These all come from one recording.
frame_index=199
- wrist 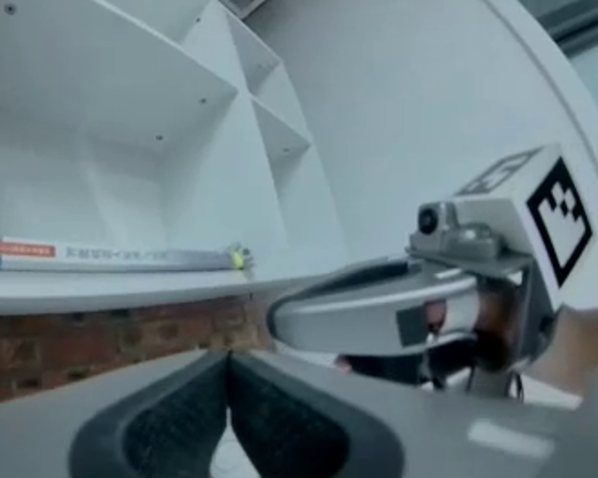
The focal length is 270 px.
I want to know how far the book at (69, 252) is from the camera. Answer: 0.124m
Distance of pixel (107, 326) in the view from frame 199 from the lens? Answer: 0.383m
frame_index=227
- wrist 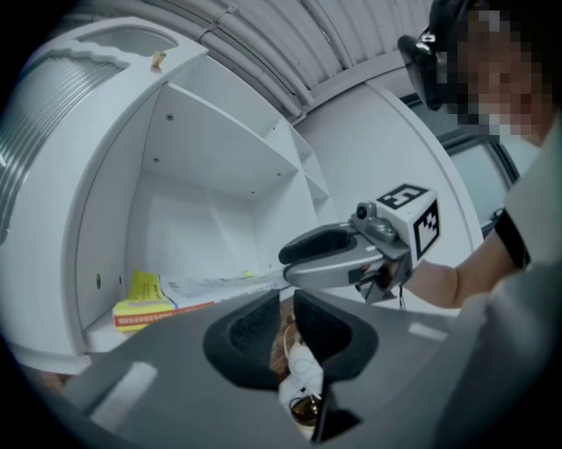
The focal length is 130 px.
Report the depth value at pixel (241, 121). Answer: 0.457m
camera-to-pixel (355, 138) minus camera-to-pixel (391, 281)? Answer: 0.769m
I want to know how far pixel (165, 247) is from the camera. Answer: 0.251m
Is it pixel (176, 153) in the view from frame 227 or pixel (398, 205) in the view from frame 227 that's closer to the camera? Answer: pixel (398, 205) in the view from frame 227
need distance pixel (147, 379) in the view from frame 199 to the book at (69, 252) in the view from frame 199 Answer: 0.109m
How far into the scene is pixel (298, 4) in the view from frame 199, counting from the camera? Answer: 1.094m
